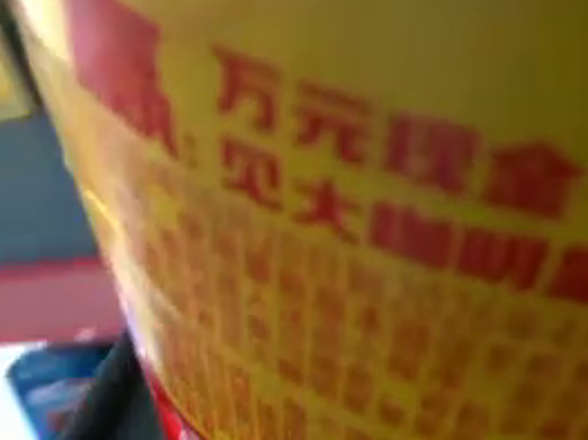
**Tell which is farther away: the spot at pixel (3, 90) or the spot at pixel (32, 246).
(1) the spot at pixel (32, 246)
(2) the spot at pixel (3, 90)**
2

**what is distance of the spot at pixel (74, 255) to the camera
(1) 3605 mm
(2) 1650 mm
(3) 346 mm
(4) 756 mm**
3

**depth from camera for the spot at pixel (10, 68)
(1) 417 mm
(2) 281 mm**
1

